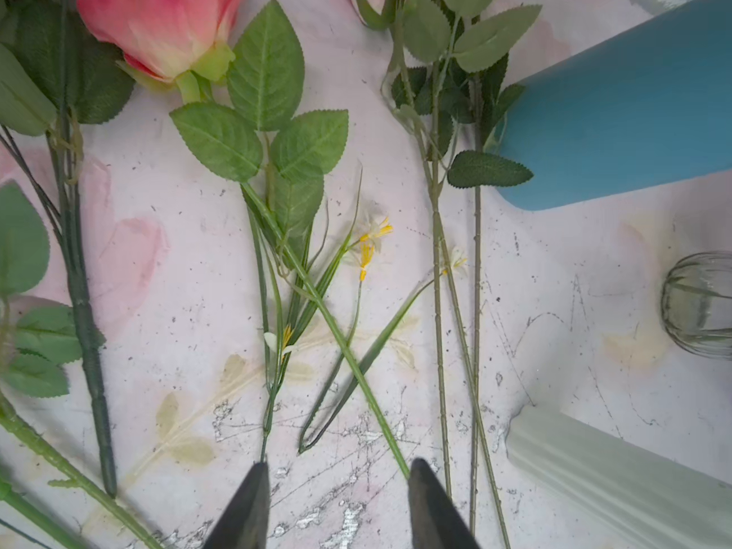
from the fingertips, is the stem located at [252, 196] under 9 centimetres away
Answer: No
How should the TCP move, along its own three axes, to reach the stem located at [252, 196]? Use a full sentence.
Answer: The TCP reaches the stem located at [252, 196] after a tool-frame translation of 5.2 centimetres left, 2.2 centimetres up and 15.5 centimetres forward.
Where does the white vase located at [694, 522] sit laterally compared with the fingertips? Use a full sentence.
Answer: The off-center distance of the white vase located at [694, 522] from the gripper centerline is 19.3 centimetres right.
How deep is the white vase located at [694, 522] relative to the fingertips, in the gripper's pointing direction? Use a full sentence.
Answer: Looking down the gripper's axis, the fingertips are behind the white vase located at [694, 522] by 6.3 centimetres.
